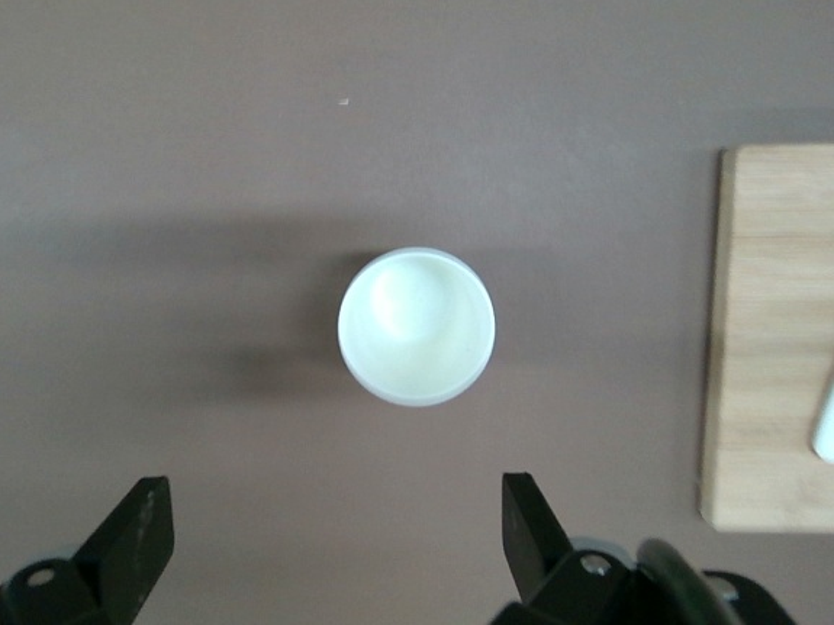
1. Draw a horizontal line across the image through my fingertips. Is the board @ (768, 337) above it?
yes
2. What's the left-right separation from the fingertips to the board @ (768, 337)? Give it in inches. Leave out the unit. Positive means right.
9.8
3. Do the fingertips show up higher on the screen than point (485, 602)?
yes
